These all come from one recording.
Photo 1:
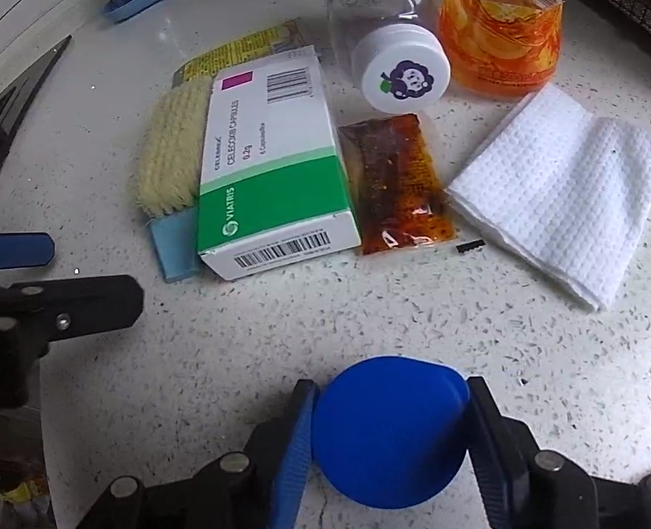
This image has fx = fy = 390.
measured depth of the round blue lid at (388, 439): 9.5 cm
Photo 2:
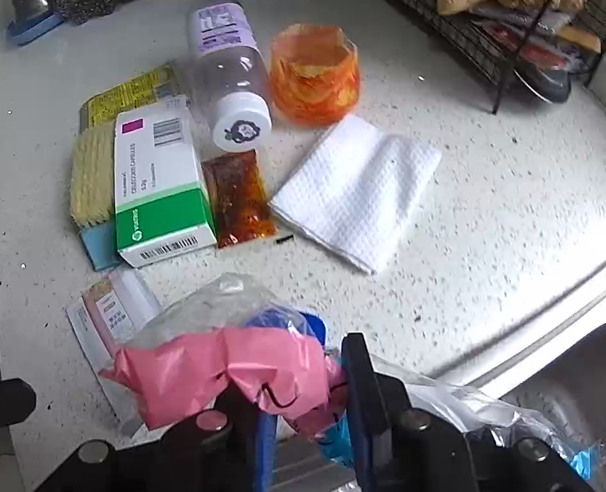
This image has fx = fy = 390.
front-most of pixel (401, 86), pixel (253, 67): pixel (253, 67)
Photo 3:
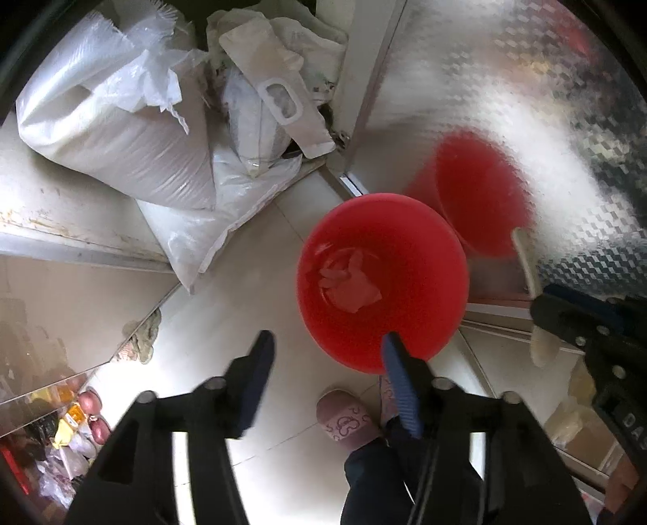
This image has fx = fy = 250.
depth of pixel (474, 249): 27.9 cm
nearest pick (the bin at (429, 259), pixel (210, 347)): the bin at (429, 259)
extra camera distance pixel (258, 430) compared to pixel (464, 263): 22.7 cm
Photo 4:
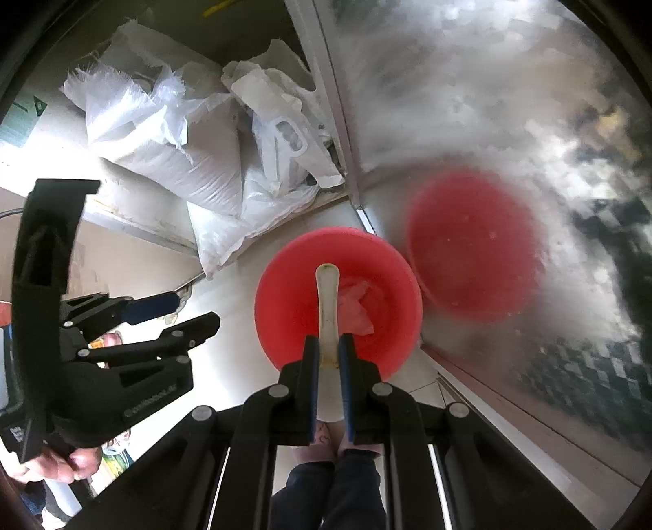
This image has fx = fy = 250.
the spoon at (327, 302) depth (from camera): 12.4 cm
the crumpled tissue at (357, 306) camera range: 48.5 cm
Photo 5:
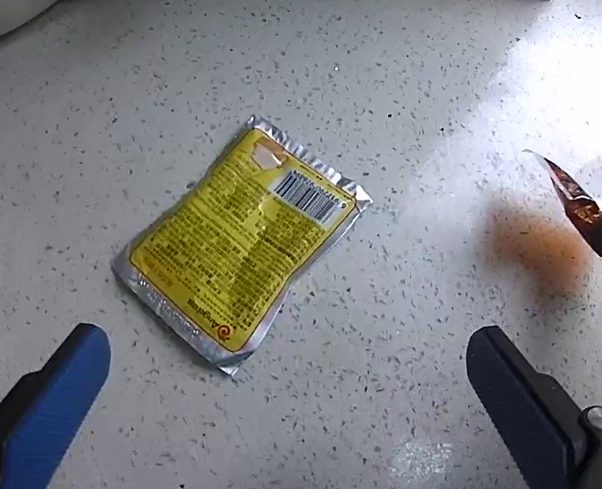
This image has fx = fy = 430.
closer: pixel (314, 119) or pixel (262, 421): pixel (262, 421)
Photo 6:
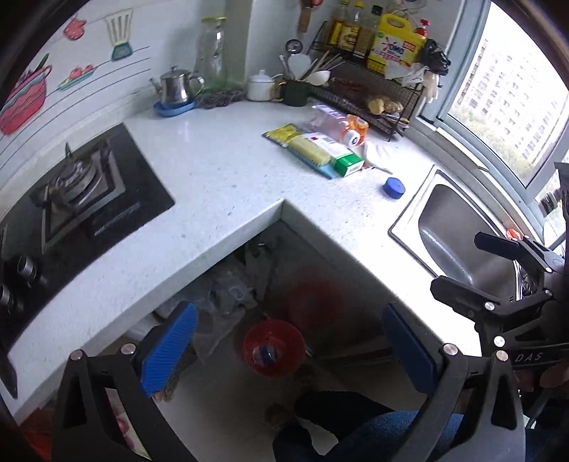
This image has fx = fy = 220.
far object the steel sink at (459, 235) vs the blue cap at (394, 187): the steel sink
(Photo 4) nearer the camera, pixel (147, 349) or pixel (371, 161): pixel (147, 349)
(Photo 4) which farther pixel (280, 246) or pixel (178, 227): pixel (280, 246)
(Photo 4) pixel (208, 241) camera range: 47.2 cm
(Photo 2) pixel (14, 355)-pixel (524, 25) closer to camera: pixel (14, 355)
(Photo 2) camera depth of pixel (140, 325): 21.0 cm
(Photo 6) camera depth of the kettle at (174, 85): 40.0 cm
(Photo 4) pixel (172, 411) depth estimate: 61.5 cm
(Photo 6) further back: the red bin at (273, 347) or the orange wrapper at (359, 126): the red bin
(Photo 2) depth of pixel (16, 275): 23.4 cm
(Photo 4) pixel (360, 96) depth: 16.9 cm
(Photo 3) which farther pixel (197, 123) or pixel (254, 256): pixel (254, 256)
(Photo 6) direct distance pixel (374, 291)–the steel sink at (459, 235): 49.5 cm
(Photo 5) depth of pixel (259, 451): 15.8 cm
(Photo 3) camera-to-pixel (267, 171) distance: 37.8 cm
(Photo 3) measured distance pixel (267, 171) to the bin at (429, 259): 29.0 cm
